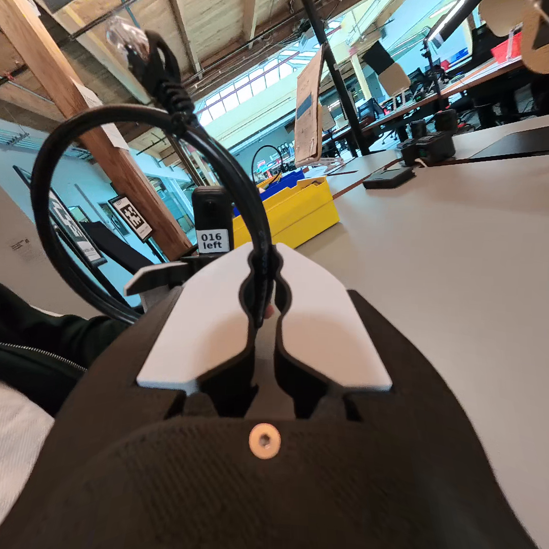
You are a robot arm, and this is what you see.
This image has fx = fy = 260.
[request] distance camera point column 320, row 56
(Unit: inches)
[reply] 42.1 in, roughly.
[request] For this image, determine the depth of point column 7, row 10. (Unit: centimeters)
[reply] Depth: 131.9 cm.
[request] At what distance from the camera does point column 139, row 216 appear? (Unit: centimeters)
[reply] The depth is 167.7 cm.
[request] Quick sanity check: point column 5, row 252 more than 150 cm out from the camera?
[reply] Yes.
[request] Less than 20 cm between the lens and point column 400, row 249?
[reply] No.
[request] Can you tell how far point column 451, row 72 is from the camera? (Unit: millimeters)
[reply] About 3218 mm from the camera.
